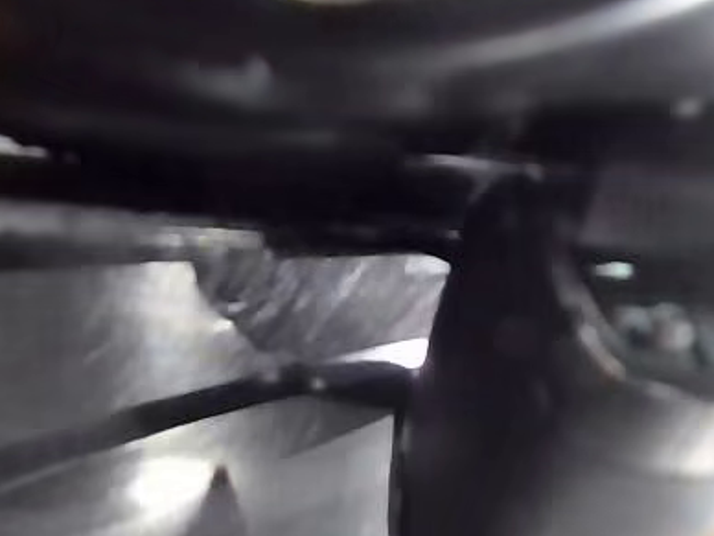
> If you measured straight from the point at (346,183) to the point at (207,314) with a ruler, what would you get?
2.4 centimetres
> Tell me the distance from the viewpoint to the point at (195,231).
6.3 centimetres
> depth of the point at (26,525)
6.3 centimetres
> From the camera, how far is the point at (135,349)?
6.4 centimetres
> How far from the camera would you say the point at (460,321) is?
6.4 centimetres
> How far is the point at (195,231) located from the point at (135,349)?
1.6 centimetres
